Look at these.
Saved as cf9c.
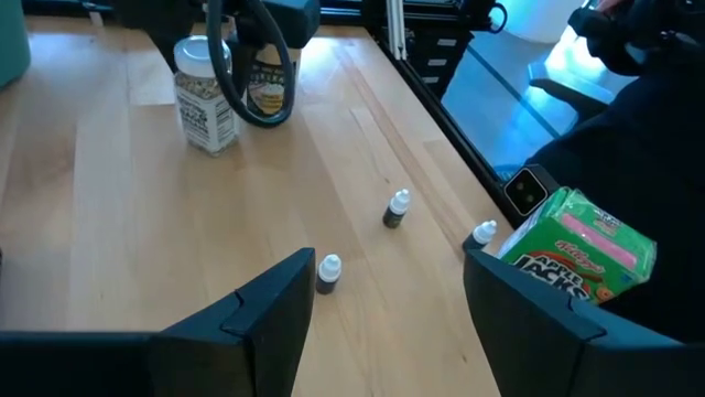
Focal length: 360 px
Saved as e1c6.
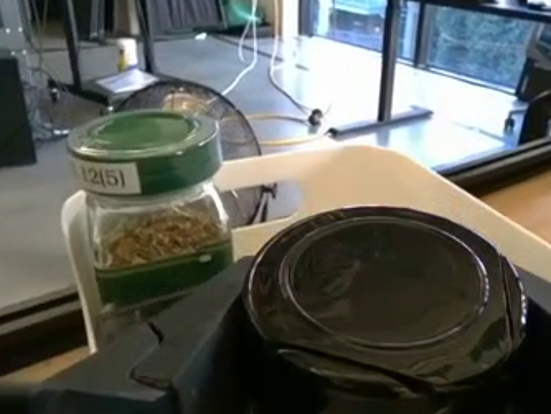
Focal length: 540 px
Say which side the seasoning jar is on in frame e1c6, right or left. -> Left.
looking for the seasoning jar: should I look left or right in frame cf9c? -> Left.
